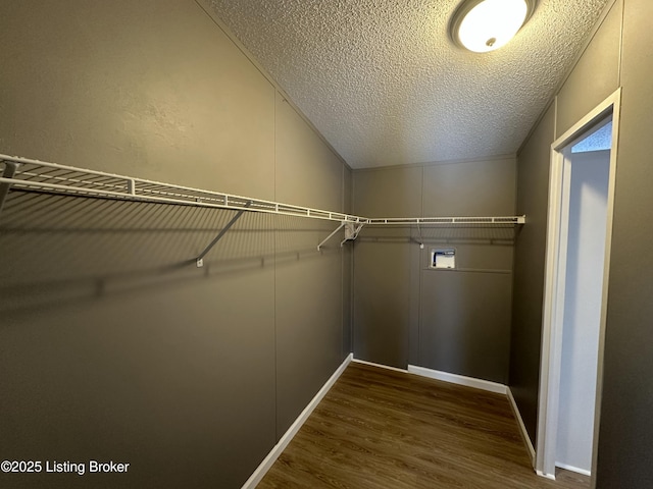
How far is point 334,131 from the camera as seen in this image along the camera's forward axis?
6.81 feet

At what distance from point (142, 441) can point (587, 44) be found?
2.42m

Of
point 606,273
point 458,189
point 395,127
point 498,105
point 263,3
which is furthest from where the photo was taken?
point 458,189

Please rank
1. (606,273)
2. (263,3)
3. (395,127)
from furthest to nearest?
(395,127) → (263,3) → (606,273)

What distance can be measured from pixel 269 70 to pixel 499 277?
2540 mm

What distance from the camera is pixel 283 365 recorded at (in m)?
1.71

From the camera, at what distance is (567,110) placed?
1.25 meters

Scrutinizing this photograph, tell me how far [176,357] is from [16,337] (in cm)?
48

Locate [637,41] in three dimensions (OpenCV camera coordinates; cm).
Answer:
(96, -63, 77)

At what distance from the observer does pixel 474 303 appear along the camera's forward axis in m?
2.43

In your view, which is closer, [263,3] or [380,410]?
[263,3]

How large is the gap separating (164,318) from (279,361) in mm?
908

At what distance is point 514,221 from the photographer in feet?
7.03

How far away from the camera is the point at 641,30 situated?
0.75 metres

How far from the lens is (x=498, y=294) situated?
92.6 inches

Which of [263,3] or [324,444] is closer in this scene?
[263,3]

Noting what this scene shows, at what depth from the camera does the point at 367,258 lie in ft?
9.27

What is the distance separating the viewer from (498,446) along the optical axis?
177 cm

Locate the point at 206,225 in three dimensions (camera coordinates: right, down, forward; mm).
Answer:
(-543, -86, 1120)

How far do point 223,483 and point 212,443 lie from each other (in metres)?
0.27

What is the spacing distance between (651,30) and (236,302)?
178cm

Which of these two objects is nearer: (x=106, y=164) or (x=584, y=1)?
(x=106, y=164)

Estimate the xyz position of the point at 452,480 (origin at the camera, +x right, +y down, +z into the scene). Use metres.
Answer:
(0.78, 1.46, 1.53)
